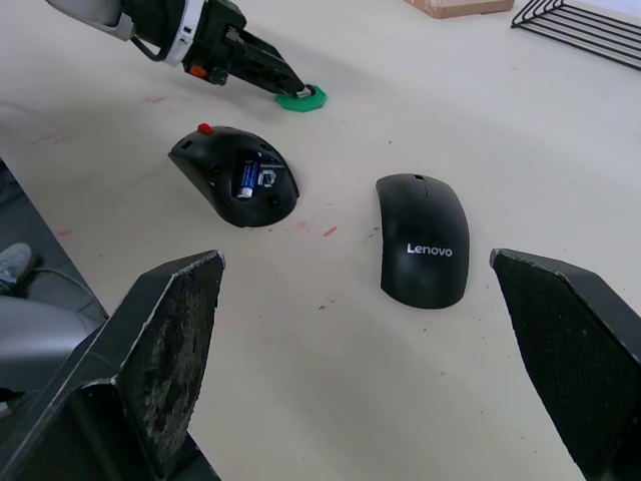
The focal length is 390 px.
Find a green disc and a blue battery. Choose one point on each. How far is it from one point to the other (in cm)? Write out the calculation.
Green disc: pixel (312, 102), depth ≈ 36.8 cm
Blue battery: pixel (252, 165), depth ≈ 26.0 cm
Difference in the image plane ≈ 8.8 cm
Depth difference = 36.8 − 26.0 = 10.8 cm
Straight-line distance = √(difference in the image plane² + depth difference²) = √(8.8² + 10.8²) = 13.9 cm
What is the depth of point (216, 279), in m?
0.10
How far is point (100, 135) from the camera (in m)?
0.33
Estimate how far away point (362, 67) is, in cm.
43.4
